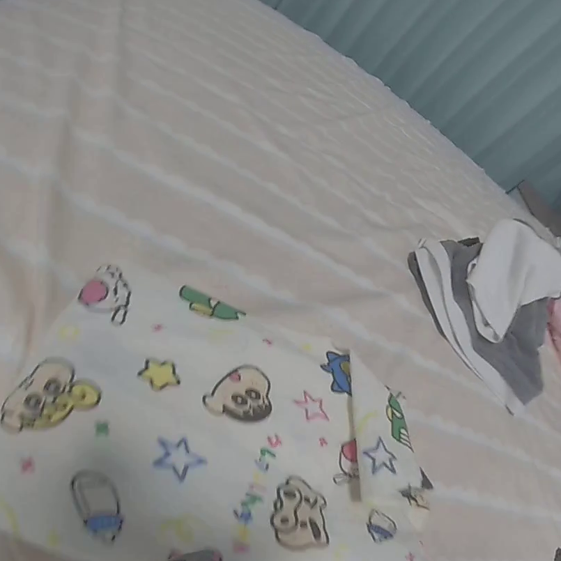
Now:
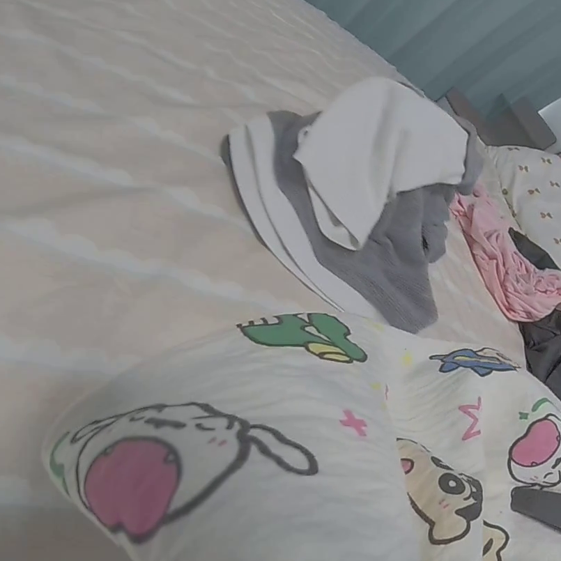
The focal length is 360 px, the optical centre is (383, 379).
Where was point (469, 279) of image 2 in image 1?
[550, 359]
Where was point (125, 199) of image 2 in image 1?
[374, 299]
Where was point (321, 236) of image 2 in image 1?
[477, 333]
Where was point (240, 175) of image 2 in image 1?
[430, 288]
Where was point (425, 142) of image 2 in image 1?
[542, 272]
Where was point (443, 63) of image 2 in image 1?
[518, 160]
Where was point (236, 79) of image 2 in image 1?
[402, 202]
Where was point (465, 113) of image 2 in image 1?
[534, 204]
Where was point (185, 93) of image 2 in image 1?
[380, 216]
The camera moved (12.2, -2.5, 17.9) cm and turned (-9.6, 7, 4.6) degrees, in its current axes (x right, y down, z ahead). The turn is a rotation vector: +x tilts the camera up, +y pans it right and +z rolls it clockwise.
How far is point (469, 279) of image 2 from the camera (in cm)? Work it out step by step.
Same point in image 1: (550, 359)
Lens distortion: too large to triangulate
Depth ≈ 60.4 cm
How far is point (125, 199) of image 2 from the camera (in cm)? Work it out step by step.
Same point in image 1: (374, 299)
Lens distortion: too large to triangulate
Depth ≈ 21.6 cm
